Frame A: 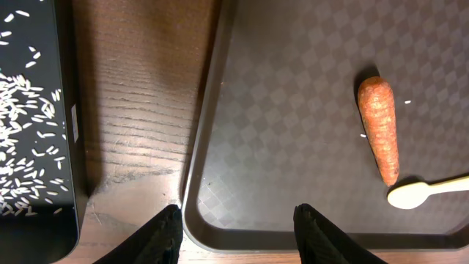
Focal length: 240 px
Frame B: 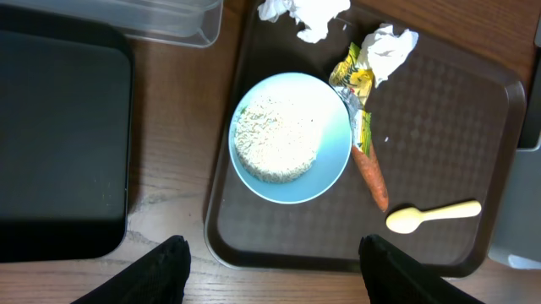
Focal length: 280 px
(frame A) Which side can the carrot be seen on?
right
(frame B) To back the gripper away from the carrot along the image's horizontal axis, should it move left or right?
left
